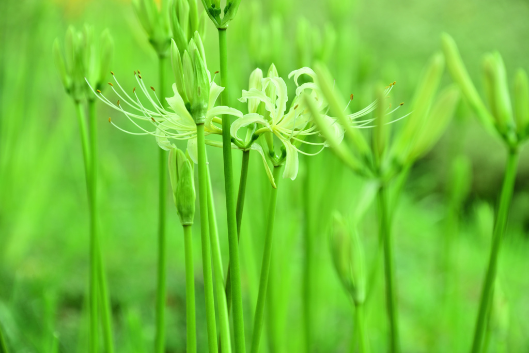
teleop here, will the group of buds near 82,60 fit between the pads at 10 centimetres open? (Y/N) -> Y
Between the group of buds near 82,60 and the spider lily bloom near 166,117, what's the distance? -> The actual distance between the group of buds near 82,60 and the spider lily bloom near 166,117 is close to 14.7 centimetres.
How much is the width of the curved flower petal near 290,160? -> The span of the curved flower petal near 290,160 from edge to edge is 0.9 centimetres.
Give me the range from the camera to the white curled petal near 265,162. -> Measured from the camera, the white curled petal near 265,162 is 39.9 centimetres away.
